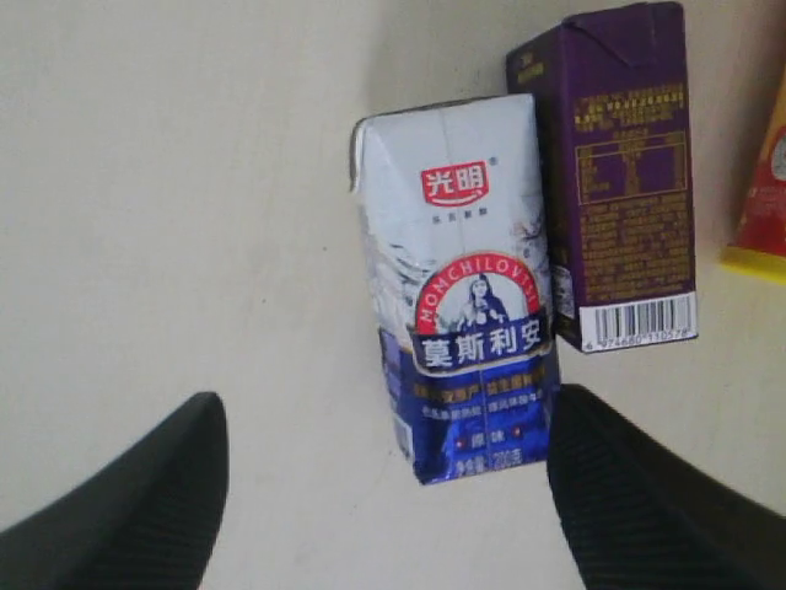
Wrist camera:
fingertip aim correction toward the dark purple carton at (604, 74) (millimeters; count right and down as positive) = +53, -64
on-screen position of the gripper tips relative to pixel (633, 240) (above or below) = below
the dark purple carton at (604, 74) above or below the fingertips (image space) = above
